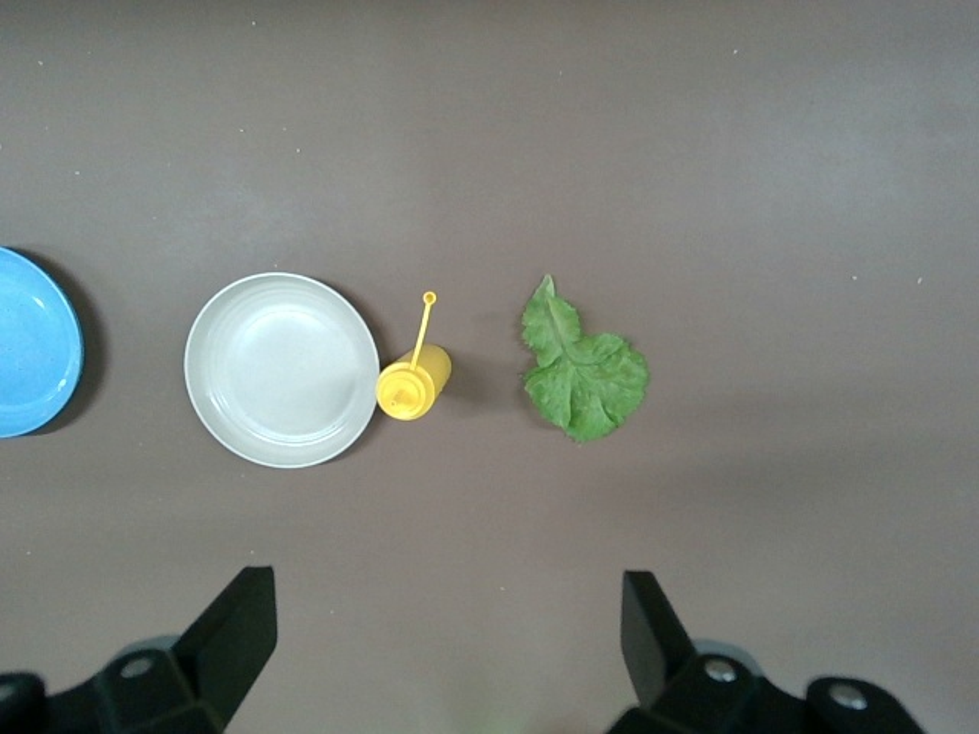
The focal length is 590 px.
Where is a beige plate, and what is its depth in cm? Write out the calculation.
Location: (282, 369)
Endpoints: (281, 272), (281, 467)
Apparent span = 467 - 272 = 195 px
True span ≈ 19.9 cm
Distance from the camera = focal length · true span / apparent span = 590 · 19.9 / 195 = 60.2 cm
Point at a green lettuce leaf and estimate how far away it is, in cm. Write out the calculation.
Location: (580, 369)
Endpoints: (521, 325), (627, 415)
Apparent span = √((627 - 521)² + (415 - 325)²) = 139 px
True span ≈ 14.4 cm
Distance from the camera = focal length · true span / apparent span = 590 · 14.4 / 139 = 61.1 cm
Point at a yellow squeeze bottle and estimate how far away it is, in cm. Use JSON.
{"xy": [410, 387], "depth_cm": 45.9}
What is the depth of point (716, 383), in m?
0.609
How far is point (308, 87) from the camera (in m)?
0.571
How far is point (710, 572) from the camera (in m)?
0.642
